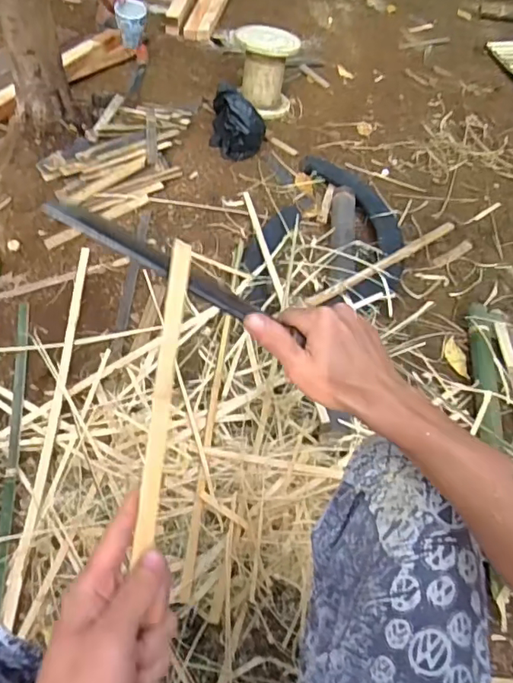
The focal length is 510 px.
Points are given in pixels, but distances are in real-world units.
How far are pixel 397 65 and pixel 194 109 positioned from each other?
0.97 metres

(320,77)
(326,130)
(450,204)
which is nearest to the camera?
(450,204)

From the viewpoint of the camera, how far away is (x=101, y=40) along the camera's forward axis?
1705 mm

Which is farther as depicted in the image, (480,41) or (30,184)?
(480,41)

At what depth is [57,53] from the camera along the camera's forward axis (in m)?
1.15

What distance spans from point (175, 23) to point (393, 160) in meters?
1.12

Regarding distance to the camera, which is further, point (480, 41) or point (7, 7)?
point (480, 41)

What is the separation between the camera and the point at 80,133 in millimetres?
1274

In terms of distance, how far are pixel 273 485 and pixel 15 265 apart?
29.37 inches

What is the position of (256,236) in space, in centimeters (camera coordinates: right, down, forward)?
(-0.1, -24.9, 121.0)

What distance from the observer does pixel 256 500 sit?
84.1 centimetres

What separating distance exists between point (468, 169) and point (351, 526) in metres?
1.42

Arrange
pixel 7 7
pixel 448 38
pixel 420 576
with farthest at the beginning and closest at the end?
pixel 448 38 > pixel 7 7 > pixel 420 576

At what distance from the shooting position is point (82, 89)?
1.58 meters

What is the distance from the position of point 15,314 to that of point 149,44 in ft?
4.39

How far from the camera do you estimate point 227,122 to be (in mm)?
1354

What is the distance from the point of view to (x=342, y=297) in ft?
3.49

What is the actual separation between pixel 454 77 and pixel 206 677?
2119 millimetres

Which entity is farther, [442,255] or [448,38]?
[448,38]

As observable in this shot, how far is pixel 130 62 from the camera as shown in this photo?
5.659ft

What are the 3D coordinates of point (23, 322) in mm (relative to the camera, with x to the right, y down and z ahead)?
(-476, -38, 1039)

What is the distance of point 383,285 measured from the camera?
3.688 feet

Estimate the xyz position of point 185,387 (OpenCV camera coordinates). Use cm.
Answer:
(-13.6, 8.8, 97.4)
